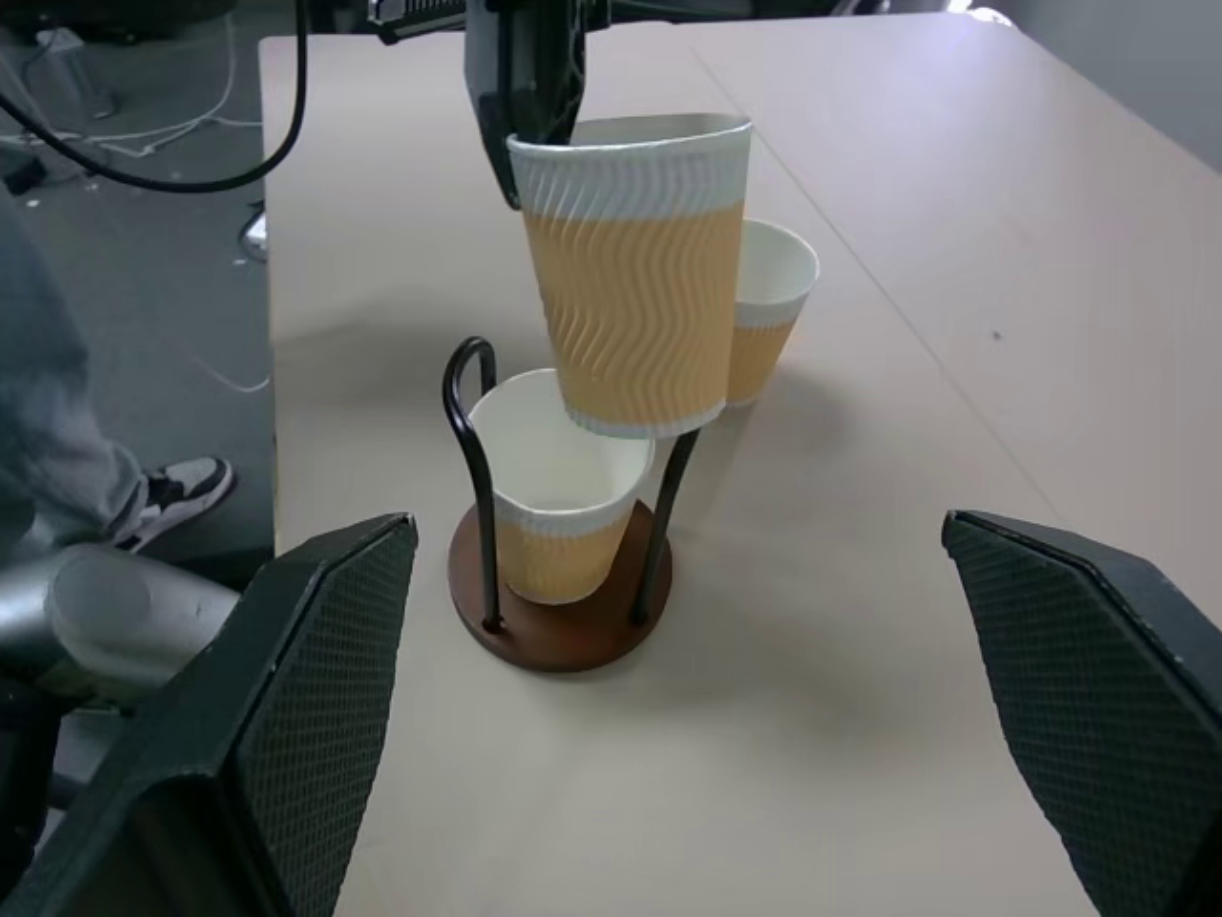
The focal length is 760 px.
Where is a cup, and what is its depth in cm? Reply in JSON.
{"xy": [631, 209], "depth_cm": 19.1}
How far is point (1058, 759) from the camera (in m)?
0.078
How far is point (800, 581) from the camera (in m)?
0.365
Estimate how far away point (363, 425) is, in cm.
40.2
